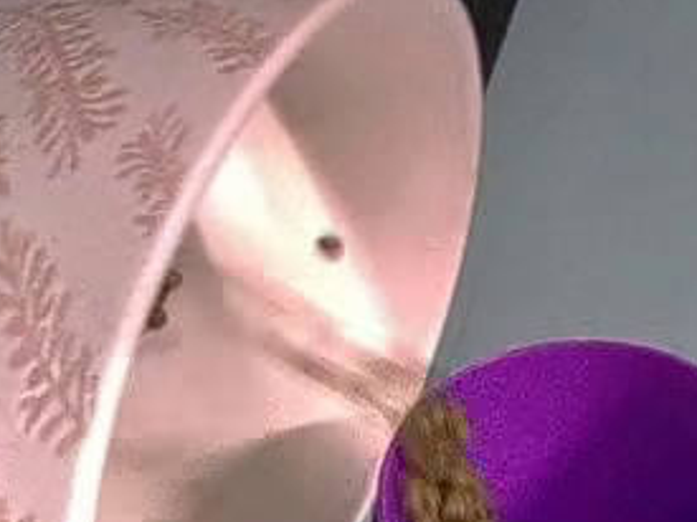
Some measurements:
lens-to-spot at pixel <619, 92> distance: 75 centimetres.
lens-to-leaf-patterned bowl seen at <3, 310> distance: 13 centimetres.
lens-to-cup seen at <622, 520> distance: 16 centimetres.
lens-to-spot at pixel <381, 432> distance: 24 centimetres.
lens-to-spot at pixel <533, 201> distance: 76 centimetres.
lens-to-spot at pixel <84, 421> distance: 12 centimetres.
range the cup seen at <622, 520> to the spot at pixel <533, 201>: 61 centimetres.
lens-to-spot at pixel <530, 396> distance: 16 centimetres.
